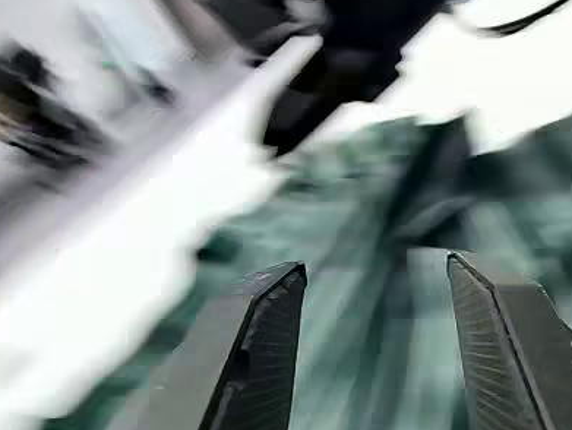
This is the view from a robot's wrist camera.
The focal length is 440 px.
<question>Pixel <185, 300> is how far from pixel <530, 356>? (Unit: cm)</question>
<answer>About 34.8 centimeters</answer>
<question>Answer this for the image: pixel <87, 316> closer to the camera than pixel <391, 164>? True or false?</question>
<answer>False</answer>
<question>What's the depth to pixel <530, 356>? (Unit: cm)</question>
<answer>About 5.7 centimeters</answer>
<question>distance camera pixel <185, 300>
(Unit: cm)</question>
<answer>About 38.0 centimeters</answer>
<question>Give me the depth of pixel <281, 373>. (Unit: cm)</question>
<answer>About 8.1 centimeters</answer>
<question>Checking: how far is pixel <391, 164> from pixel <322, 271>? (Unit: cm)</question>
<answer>About 12.6 centimeters</answer>
